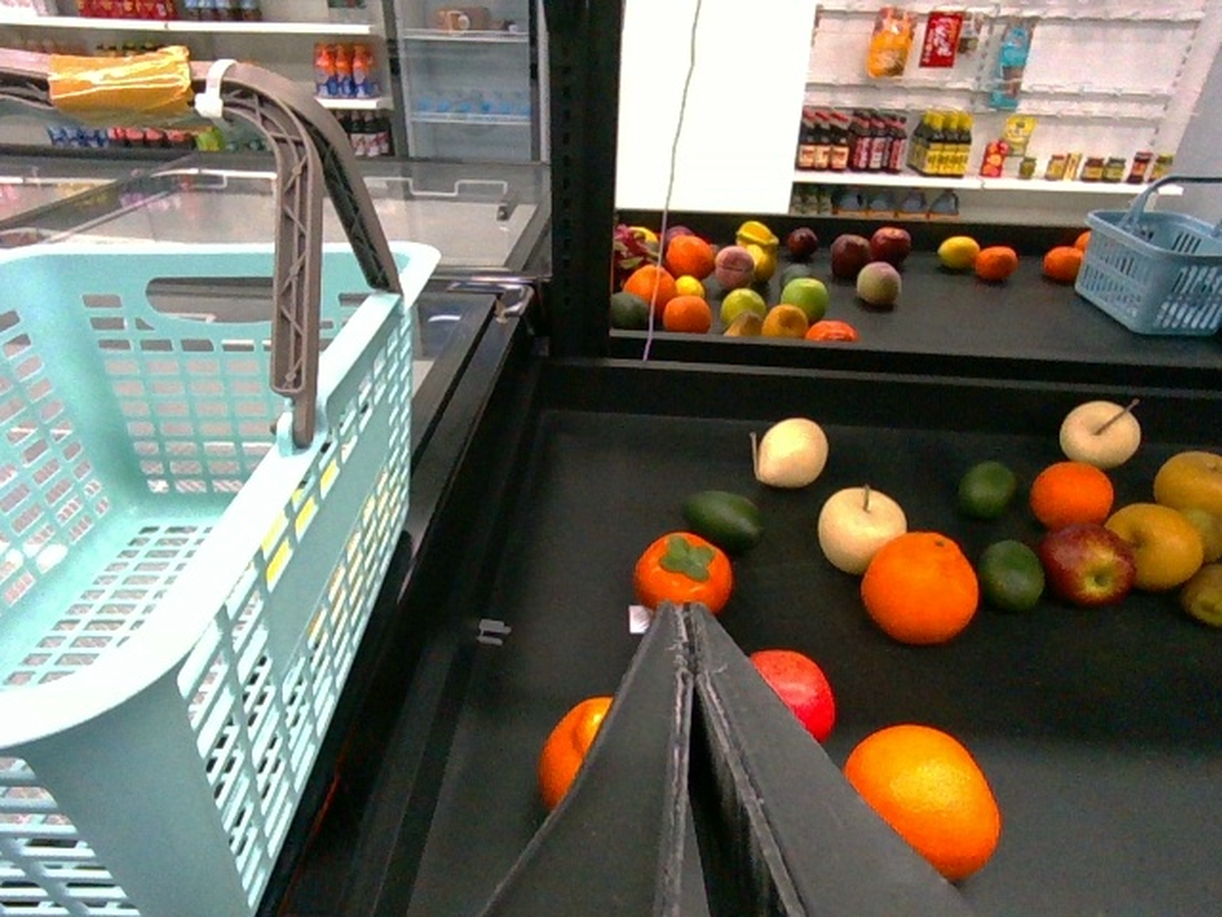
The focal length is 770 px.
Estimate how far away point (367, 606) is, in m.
0.42
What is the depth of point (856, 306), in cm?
137.3
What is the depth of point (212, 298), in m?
0.50
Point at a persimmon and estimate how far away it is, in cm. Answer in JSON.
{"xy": [686, 568], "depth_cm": 66.1}
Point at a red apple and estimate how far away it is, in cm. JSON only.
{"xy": [799, 688], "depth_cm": 54.5}
